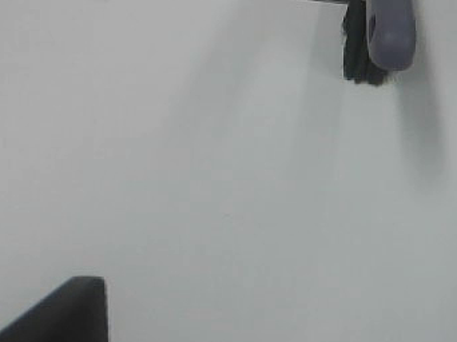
(1) Is the brush handle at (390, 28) still farther away than 22 inches along the line the tool tip is pointing?
a) Yes
b) No
Solution: b) No
(2) Looking at the gripper, is the brush handle off to its left or its right?
a) left
b) right
Solution: b) right
